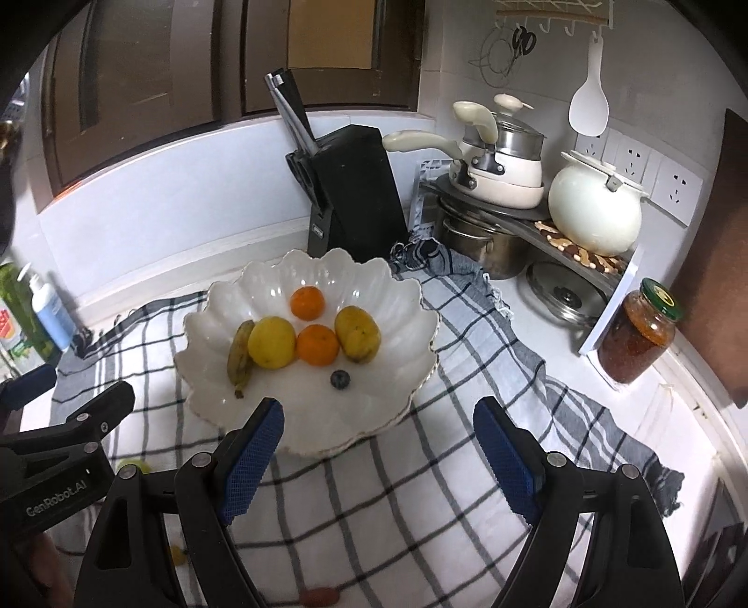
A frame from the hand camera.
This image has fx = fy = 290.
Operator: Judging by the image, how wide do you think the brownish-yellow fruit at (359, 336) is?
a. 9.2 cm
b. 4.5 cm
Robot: b
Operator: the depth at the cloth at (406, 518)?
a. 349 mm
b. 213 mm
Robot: b
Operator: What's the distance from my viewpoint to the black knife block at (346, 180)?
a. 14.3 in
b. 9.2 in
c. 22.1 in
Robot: a
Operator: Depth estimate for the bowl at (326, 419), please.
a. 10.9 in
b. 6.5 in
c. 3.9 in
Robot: a
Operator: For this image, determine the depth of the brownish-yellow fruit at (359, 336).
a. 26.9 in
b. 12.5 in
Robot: b
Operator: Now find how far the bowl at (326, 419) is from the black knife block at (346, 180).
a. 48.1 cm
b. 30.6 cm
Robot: b
